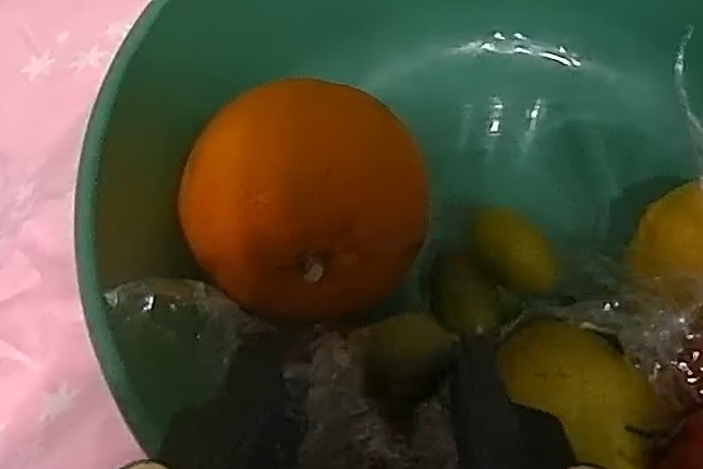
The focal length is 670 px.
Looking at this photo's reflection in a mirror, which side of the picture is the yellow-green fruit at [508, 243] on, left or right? left
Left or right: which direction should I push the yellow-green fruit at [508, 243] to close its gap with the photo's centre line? left
